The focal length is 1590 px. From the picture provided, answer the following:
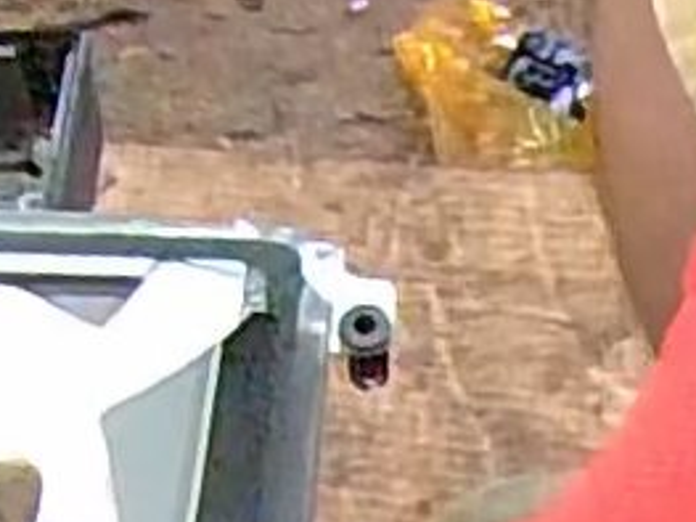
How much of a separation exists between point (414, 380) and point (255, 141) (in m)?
0.187

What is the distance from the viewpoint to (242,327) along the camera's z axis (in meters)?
0.358

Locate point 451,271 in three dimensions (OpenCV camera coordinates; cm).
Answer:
(5.2, 0.5, 80.1)

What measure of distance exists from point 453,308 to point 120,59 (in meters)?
0.261

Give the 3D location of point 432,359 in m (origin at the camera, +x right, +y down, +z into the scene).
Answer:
(0.041, 0.047, 0.770)

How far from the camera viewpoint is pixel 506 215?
32.25 inches

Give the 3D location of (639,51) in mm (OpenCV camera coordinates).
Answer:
(75, -54, 412)

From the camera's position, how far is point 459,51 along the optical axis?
0.889 meters

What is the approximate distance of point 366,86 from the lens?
2.955 feet

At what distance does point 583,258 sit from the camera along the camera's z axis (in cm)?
79.7

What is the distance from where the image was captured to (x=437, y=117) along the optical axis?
2.807 feet

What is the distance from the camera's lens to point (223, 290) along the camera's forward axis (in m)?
0.365

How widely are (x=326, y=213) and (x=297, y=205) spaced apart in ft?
0.057

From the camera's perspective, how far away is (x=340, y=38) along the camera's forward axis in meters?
0.923

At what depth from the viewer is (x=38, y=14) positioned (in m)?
0.972

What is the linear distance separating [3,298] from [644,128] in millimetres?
173
